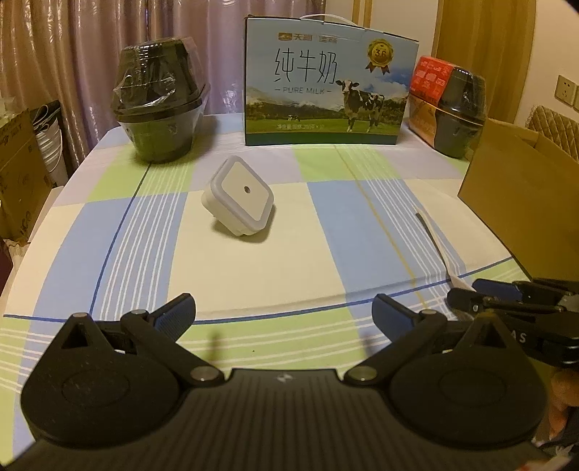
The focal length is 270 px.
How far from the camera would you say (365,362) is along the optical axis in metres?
0.064

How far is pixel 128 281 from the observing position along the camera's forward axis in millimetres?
206

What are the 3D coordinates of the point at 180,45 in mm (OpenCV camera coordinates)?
(-134, -237, 267)

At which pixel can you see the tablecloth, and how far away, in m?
(290,254), 0.245 m

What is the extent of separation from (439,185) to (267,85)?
29.2 centimetres

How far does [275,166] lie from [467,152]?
387 millimetres

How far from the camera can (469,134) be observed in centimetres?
39.0

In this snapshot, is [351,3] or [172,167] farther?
[351,3]

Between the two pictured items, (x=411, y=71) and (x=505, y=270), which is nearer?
(x=505, y=270)

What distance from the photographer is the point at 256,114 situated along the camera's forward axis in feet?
1.198

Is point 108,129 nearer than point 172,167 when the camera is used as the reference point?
No

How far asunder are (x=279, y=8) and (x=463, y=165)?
110.1cm

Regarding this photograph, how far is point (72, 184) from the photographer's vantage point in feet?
1.008

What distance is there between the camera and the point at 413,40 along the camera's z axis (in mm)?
314

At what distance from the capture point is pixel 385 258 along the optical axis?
0.247 m

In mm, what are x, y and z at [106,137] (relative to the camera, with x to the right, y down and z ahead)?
(-352, -182, 425)

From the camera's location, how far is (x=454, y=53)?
1.598 ft

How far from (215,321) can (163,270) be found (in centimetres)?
7.1
